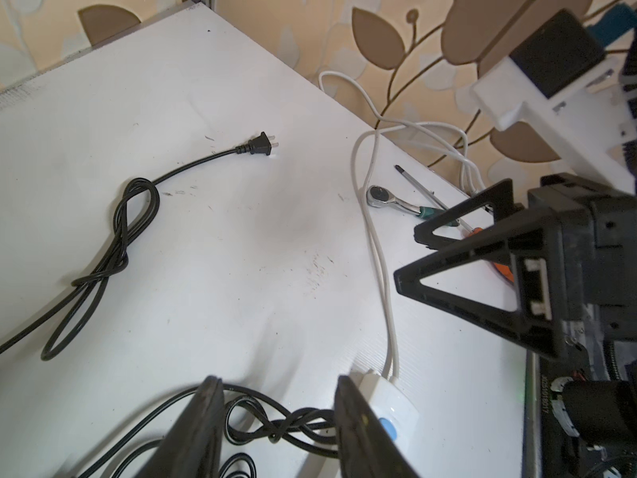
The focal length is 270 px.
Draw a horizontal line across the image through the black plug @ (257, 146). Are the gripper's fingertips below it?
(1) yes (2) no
(1) yes
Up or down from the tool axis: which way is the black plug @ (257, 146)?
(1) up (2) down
(1) up
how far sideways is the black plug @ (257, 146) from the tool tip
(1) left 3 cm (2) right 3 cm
(1) left 3 cm
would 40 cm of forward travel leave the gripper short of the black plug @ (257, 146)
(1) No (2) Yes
(1) No
